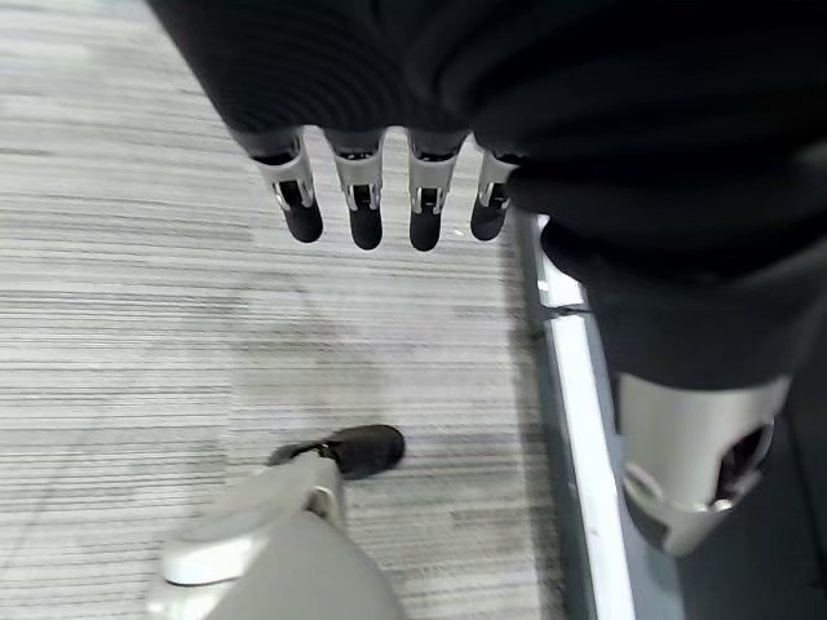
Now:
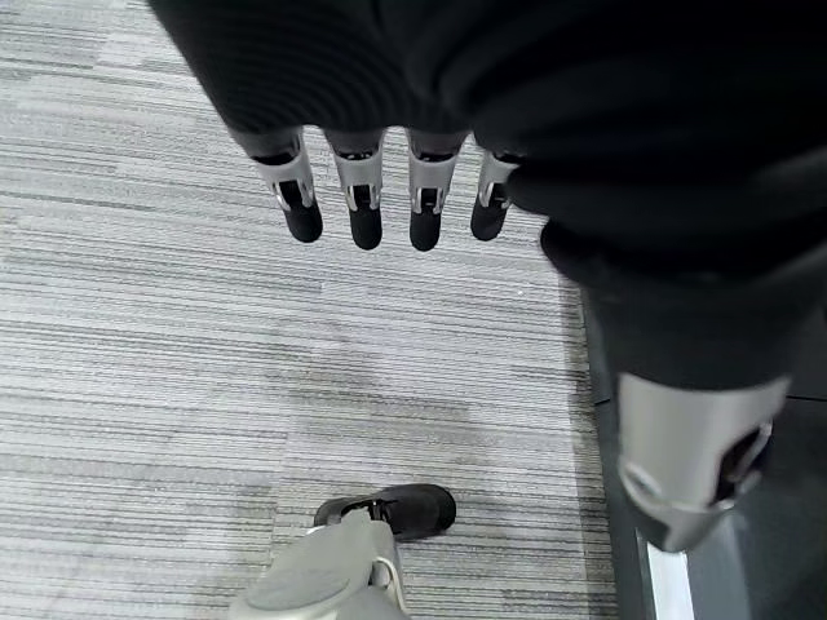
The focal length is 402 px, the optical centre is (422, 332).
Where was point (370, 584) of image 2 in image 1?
[308, 510]
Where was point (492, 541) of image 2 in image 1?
[441, 471]
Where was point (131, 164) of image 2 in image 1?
[21, 105]
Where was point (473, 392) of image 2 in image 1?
[417, 334]
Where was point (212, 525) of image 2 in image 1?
[160, 482]
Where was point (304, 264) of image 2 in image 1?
[232, 211]
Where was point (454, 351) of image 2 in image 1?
[397, 296]
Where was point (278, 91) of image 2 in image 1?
on the gripper
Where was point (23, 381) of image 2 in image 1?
out of view
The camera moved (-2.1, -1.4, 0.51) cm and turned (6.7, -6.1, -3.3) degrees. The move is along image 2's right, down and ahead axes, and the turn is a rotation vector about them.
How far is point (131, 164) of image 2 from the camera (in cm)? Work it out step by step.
Match in image 1: (21, 105)
Lens distortion: small
Corrected for the turn = (21, 105) rotated by (-6.7, 6.1, 3.3) degrees = (127, 162)
Shift in x = 127 - 131 = -4 px, too small to triangulate
Estimated depth: about 69.0 cm
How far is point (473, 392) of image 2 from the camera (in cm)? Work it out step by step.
Match in image 1: (417, 334)
Lens distortion: small
Corrected for the turn = (417, 334) rotated by (-6.7, 6.1, 3.3) degrees = (459, 382)
Shift in x = 459 - 473 = -14 px
Pixels from centre = 459 - 422 = 37 px
Depth = (focal length * move right - pixels from centre * move ahead) / shift = (402 * (-2.1) - 37 * 0.51) / (-14) = (-844.2 - 18.87) / (-14) = -863.07 / (-14) = 61.6 cm
